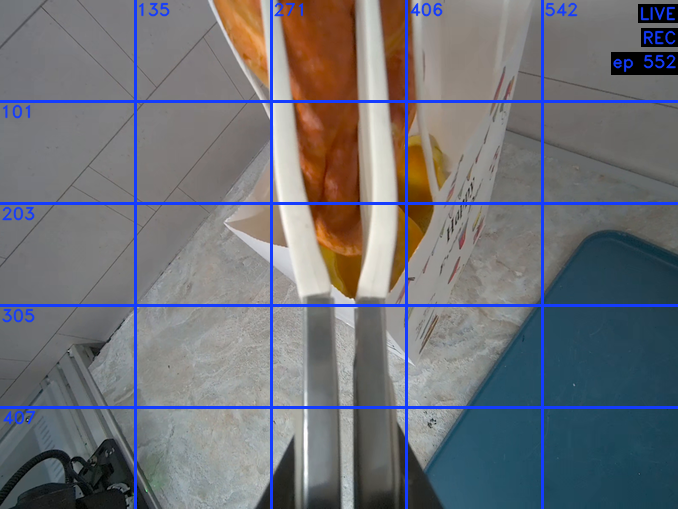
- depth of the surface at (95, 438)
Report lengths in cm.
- 45.7 cm.
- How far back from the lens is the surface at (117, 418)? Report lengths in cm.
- 46.0 cm.
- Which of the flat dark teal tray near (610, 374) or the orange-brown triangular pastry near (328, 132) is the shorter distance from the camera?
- The orange-brown triangular pastry.
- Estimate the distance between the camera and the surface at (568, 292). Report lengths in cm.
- 33.4 cm.
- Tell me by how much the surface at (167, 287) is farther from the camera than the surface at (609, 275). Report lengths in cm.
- 20.6 cm.
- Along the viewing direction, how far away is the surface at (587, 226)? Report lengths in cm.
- 36.2 cm.
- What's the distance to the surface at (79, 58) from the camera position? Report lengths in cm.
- 40.7 cm.
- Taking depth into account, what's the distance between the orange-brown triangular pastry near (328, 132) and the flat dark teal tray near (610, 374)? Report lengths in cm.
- 38.6 cm.
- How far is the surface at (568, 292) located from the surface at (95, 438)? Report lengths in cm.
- 73.1 cm.
